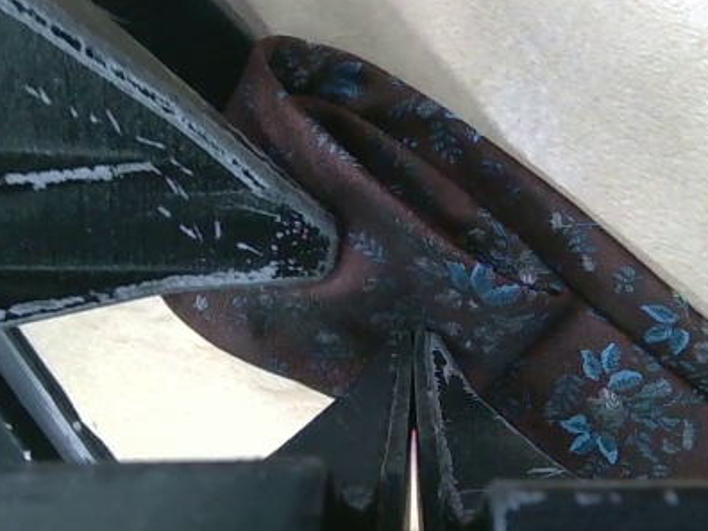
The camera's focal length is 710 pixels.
Of the spot at pixel column 694, row 267 and the spot at pixel column 256, row 308, the one with the larger depth is the spot at pixel column 256, row 308.
Comparing how far the spot at pixel column 63, row 122 and the spot at pixel column 311, row 127 are from the camera, the nearer is the spot at pixel column 63, row 122.
Seen from the camera, the spot at pixel column 662, row 317 lies at a depth of 143 millimeters.
